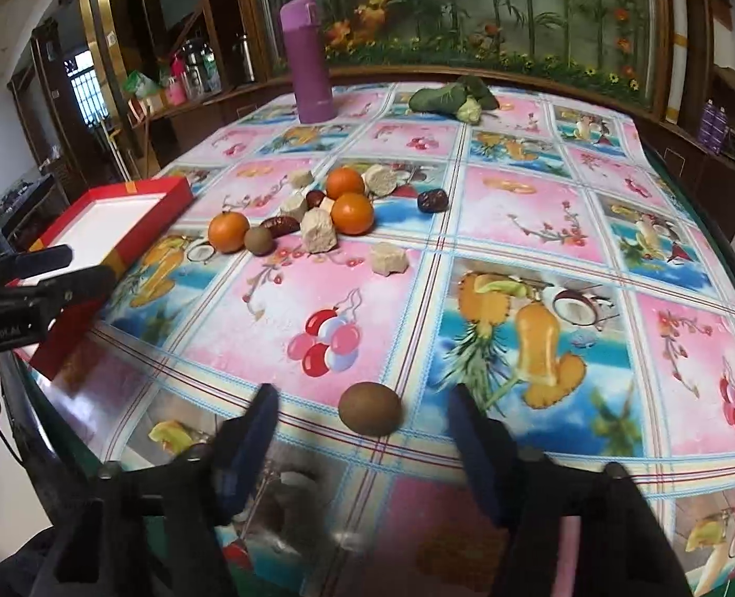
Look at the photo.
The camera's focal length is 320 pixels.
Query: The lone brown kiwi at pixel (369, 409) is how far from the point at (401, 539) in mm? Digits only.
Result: 56
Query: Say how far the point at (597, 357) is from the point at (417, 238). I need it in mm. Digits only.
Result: 147
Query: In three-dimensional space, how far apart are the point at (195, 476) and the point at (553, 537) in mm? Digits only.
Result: 82
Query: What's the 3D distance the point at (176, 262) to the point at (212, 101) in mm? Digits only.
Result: 1455
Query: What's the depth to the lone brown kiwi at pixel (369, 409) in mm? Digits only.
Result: 124
